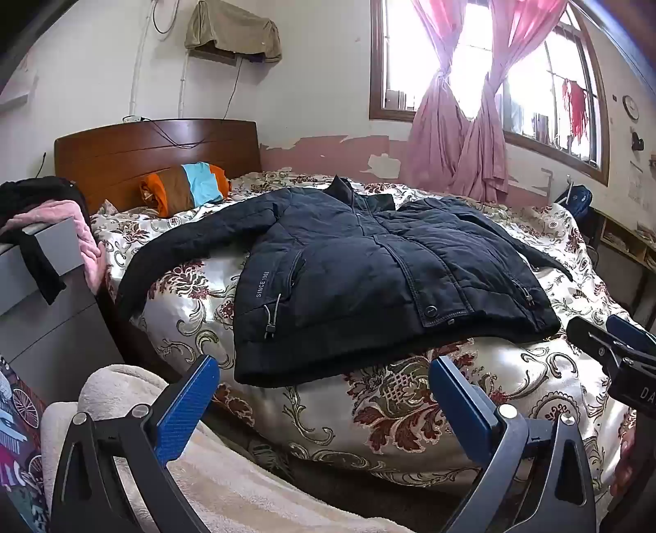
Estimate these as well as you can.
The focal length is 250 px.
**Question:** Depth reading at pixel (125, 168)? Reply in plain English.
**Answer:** The image puts pixel (125, 168) at a depth of 0.818 m.

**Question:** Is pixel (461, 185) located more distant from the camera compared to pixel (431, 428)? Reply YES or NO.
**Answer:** YES

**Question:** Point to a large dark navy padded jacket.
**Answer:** (369, 263)

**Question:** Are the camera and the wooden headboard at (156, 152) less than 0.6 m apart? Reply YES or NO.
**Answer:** NO

